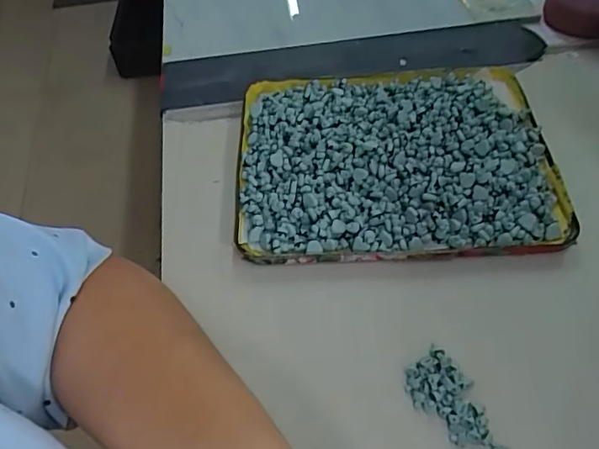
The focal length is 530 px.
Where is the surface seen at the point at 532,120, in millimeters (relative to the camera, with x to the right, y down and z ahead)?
(197, -88, 447)

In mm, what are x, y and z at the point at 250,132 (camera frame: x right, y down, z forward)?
(-43, -80, 460)

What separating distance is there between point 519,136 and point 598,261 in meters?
0.118

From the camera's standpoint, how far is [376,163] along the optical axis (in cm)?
41.7

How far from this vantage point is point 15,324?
0.885 ft

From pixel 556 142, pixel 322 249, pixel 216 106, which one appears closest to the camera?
pixel 322 249

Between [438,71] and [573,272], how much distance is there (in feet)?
0.735

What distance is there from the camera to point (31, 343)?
0.916 ft

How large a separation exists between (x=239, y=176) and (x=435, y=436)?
0.793 feet

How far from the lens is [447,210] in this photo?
0.392m

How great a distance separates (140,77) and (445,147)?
182.6 centimetres

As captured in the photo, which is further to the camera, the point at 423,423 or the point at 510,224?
the point at 510,224

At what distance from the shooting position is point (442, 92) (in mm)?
470

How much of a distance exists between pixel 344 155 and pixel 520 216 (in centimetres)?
14.0

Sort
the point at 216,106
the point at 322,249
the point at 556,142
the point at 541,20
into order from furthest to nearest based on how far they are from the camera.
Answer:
the point at 541,20 > the point at 216,106 > the point at 556,142 > the point at 322,249

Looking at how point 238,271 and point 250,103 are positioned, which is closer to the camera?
point 238,271

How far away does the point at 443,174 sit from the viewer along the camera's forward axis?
1.332ft

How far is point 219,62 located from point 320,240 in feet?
0.864

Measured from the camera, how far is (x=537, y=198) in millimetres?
398

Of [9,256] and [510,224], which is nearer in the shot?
[9,256]

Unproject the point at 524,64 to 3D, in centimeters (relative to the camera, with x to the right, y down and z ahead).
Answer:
(22.2, -15.8, 52.2)

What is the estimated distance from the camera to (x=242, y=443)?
220mm

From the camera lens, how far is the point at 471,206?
1.284ft
